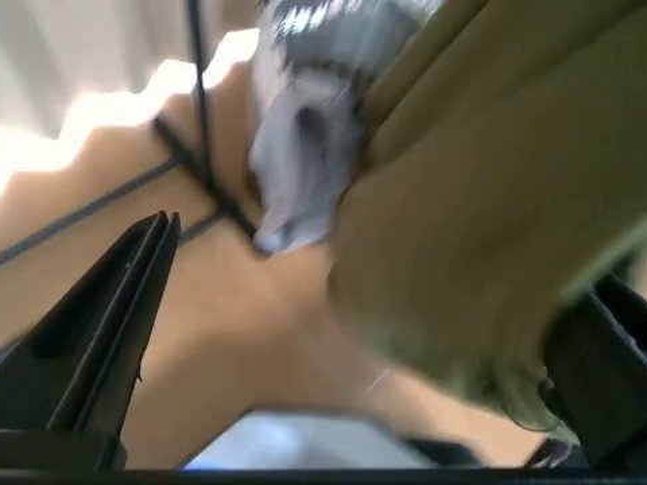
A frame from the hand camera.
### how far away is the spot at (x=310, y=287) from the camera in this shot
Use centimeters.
Around 83.7 cm

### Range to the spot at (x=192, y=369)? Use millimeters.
Around 735 mm

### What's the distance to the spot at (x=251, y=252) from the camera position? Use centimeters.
Around 84.4 cm

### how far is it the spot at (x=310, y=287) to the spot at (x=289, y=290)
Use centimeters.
Around 4.2 cm

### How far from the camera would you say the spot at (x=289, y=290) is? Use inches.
Around 32.5 in

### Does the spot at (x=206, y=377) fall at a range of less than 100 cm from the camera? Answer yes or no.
Yes

